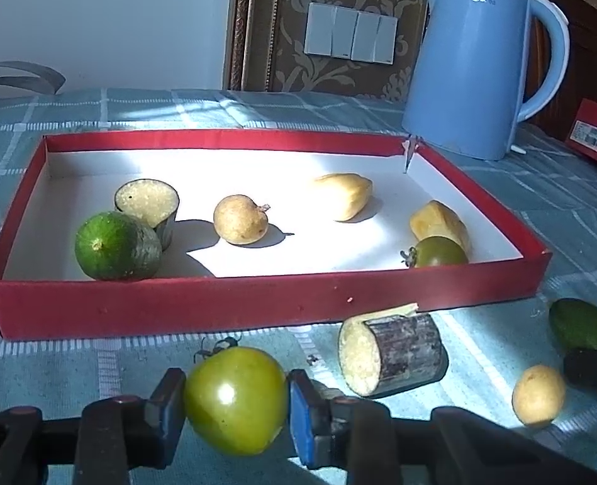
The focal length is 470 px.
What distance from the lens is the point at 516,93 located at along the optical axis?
0.549 metres

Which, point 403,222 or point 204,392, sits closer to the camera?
point 204,392

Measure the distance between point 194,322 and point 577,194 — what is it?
21.17 inches

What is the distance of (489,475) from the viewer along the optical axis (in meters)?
0.066

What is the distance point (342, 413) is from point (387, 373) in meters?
0.084

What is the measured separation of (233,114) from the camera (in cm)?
53.6

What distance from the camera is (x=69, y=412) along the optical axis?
155 mm

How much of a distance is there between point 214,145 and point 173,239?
11.8 cm

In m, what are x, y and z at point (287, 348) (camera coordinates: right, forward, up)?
(-0.004, 0.212, -0.048)

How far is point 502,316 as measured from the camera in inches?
10.39

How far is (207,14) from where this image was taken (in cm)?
67.6

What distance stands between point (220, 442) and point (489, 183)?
1.444 feet

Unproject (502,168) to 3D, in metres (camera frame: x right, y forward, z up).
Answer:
(0.258, 0.546, 0.093)

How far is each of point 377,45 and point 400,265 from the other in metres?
0.618

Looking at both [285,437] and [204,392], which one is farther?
[285,437]

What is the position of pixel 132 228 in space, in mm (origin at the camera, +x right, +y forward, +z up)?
(-66, 178, 6)

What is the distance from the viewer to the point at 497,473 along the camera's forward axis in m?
0.066

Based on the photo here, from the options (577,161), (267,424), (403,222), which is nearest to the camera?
(267,424)

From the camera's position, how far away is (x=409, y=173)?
42.3cm

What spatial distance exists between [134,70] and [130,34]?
0.060 metres

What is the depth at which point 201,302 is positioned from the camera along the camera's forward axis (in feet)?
0.643

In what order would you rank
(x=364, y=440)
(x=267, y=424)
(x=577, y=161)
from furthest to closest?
1. (x=577, y=161)
2. (x=267, y=424)
3. (x=364, y=440)

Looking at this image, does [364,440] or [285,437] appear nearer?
[364,440]
